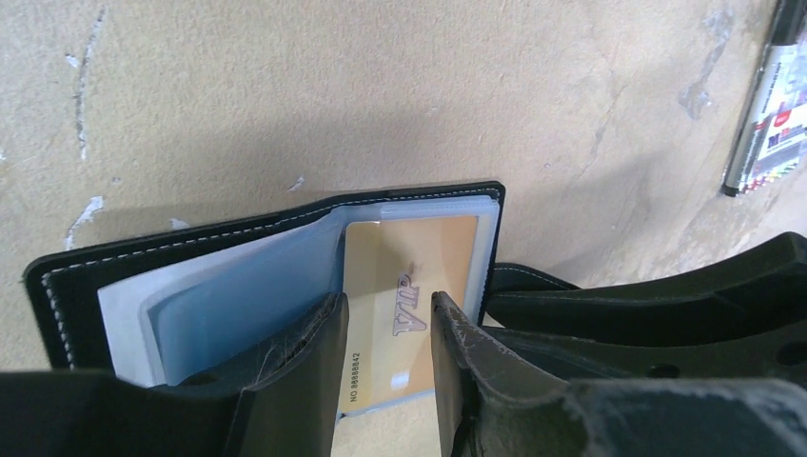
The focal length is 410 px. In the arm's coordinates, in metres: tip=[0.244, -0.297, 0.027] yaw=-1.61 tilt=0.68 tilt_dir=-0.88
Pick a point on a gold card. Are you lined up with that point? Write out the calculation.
Gold card: pixel (407, 256)
Where the gripper would land if lowered vertically: (376, 290)
Error right in the picture ≈ 0.013 m
Error up in the picture ≈ 0.012 m
Picture right, in the arm's axes = (cos(yaw), sin(yaw)) = (cos(-1.61), sin(-1.61)) = (-0.039, -0.999)
Picture up, in the arm's axes = (-sin(yaw), cos(yaw)) = (0.999, -0.039)
Move = error right × picture right + error up × picture up = 0.013 × (-0.039, -0.999) + 0.012 × (0.999, -0.039) = (0.011, -0.013) m
Goal = tip + move = (0.244, -0.297) + (0.011, -0.013) = (0.255, -0.310) m
Distance to move = √(0.011² + (-0.013)²) = 0.017 m
Lined up (within 0.02 m)? 0.017 < 0.02, so yes
